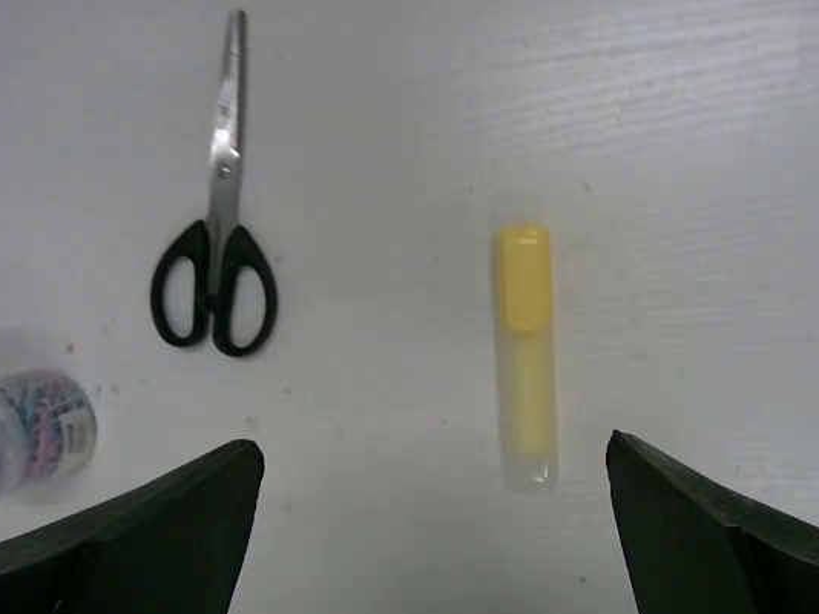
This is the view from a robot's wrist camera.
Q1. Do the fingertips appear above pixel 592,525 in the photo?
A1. Yes.

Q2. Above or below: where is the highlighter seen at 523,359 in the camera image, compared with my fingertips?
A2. In the camera image, the highlighter seen at 523,359 is above the fingertips.

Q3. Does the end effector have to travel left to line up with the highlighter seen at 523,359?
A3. no

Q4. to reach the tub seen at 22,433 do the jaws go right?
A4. no

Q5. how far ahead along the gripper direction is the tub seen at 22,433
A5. To be level with the tub seen at 22,433, the gripper must still advance 7.8 centimeters.

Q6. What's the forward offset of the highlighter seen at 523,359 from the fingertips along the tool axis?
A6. Counting only the direction the gripper points, the highlighter seen at 523,359 is ahead of the jaw tips by 9.6 centimeters.

